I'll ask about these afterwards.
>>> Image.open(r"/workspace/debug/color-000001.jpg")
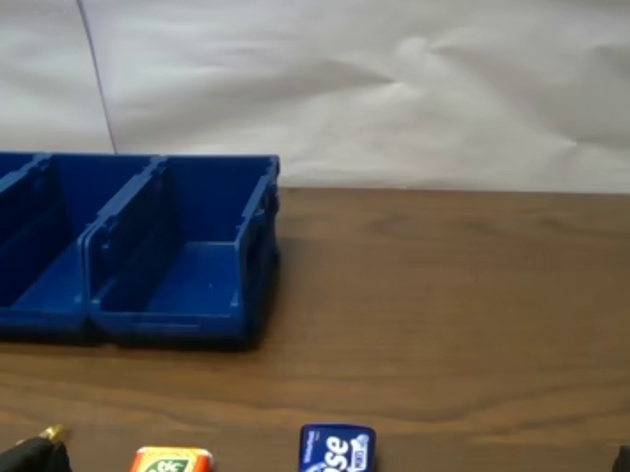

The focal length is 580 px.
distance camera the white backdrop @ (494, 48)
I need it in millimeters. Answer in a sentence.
Its depth is about 534mm.
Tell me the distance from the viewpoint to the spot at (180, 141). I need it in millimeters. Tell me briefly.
About 609mm.
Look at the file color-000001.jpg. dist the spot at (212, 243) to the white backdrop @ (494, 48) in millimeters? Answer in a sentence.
The distance is about 311mm.
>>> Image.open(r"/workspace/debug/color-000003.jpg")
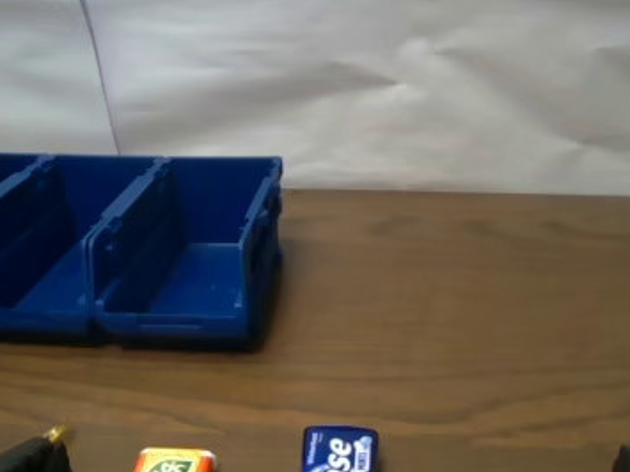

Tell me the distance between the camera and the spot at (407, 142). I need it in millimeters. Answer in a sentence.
The camera is 584mm from the spot at (407, 142).
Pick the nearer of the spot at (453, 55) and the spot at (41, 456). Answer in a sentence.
The spot at (41, 456) is the nearer one.
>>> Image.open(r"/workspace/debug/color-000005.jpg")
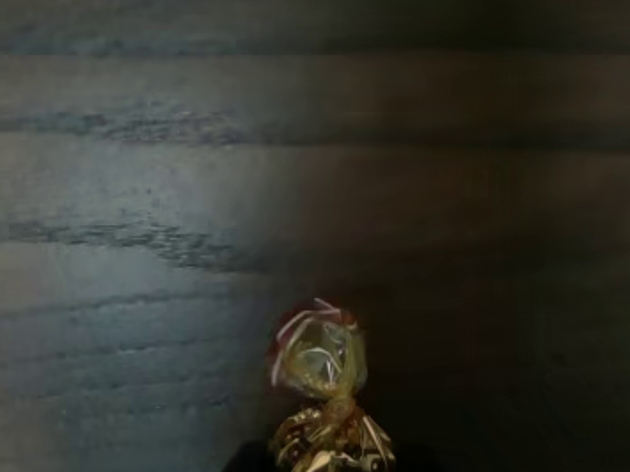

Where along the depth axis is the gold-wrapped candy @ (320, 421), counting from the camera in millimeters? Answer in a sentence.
The depth is 90mm.
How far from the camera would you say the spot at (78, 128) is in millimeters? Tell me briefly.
Close to 97mm.
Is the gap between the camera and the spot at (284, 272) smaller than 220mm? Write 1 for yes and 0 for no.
1
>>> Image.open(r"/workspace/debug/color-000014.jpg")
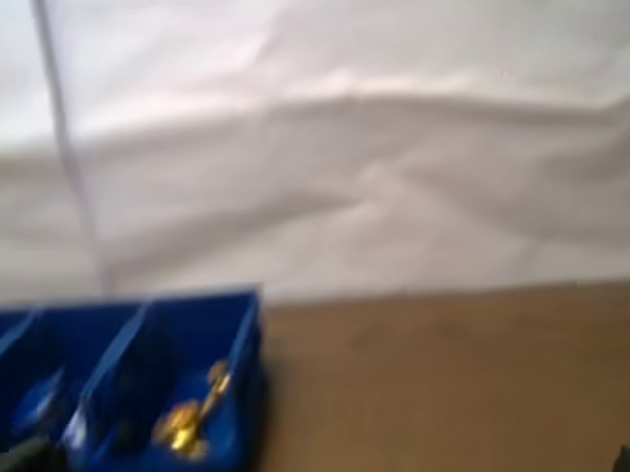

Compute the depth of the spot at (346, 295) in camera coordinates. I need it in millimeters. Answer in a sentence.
The spot at (346, 295) sits about 642mm away.
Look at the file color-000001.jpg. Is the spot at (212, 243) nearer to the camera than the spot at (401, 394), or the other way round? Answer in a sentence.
The spot at (401, 394) is closer.
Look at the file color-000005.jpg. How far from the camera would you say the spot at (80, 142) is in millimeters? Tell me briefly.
About 97mm from the camera.
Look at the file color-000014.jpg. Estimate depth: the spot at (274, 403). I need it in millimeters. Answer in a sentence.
It's roughly 491mm from the lens.
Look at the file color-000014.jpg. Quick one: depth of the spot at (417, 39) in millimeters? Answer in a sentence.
The depth is 555mm.
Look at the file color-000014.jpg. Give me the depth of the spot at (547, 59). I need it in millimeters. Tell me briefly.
Around 556mm.
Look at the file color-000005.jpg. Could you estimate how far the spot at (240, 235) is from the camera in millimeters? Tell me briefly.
Close to 97mm.
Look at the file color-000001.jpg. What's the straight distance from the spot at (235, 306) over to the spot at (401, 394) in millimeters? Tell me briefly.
Roughly 116mm in a straight line.
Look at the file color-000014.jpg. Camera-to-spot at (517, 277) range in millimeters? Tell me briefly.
Close to 629mm.
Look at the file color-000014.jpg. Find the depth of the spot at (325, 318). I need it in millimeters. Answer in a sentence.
It's about 624mm away.
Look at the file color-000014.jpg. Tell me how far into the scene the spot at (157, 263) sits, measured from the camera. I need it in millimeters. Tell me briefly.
About 638mm from the camera.
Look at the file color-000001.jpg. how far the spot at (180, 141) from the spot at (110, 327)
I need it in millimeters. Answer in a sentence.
It's about 283mm.
